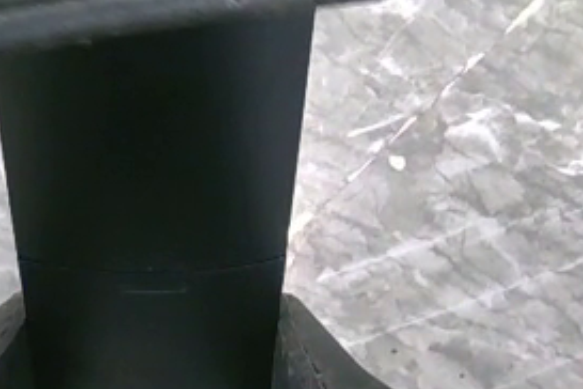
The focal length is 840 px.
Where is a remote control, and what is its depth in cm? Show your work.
Location: (148, 236)
Endpoints: (21, 287), (285, 249)
Apparent span = sqrt((285 - 21)^2 + (287 - 249)^2) = 267 px
Real span: about 4.0 cm
Depth = focal length * real span / apparent span = 840 * 4.0 / 267 = 12.6 cm
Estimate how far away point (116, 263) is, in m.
0.12
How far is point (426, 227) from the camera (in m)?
0.35
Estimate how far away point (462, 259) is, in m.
0.34
